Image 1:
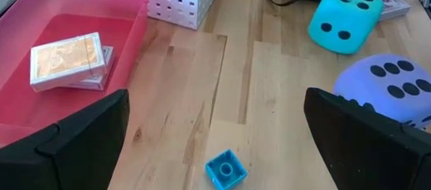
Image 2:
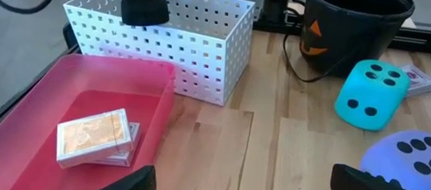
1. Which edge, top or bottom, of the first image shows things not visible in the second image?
bottom
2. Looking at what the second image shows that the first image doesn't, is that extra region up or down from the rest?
up
